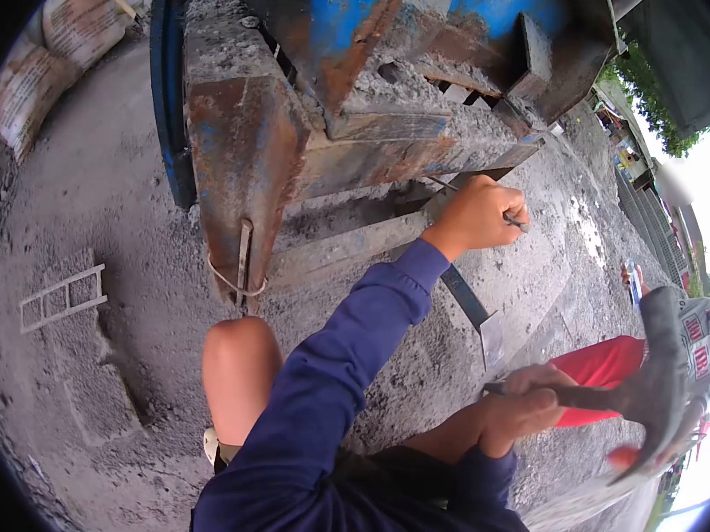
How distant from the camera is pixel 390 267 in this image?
1.003ft

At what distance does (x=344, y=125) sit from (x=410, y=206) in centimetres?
62.4

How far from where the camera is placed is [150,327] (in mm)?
510

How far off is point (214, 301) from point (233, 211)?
1.333 feet

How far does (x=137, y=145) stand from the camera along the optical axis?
61.3cm

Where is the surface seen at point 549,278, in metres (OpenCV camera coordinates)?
(1.071, 0.073, 1.217)

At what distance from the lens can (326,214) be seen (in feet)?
2.624

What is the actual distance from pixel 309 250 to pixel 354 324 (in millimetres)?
215

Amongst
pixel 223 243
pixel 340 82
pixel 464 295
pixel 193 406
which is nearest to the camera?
pixel 340 82

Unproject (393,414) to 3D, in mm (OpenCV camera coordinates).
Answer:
(95, 387, 627)

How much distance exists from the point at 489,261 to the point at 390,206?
1.793 ft

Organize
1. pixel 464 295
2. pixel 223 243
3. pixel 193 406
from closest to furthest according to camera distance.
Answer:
1. pixel 223 243
2. pixel 193 406
3. pixel 464 295

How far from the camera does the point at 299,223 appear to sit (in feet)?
2.466

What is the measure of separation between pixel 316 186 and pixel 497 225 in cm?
19.1

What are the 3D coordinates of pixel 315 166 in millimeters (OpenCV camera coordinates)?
(-26, -65, 169)

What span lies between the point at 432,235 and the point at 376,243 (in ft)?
0.751

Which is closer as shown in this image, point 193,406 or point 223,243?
point 223,243

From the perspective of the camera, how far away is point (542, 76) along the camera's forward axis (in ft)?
0.825

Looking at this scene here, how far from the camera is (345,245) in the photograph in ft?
1.632

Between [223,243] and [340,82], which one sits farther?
[223,243]

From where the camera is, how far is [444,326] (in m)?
0.807

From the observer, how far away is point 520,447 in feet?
2.527
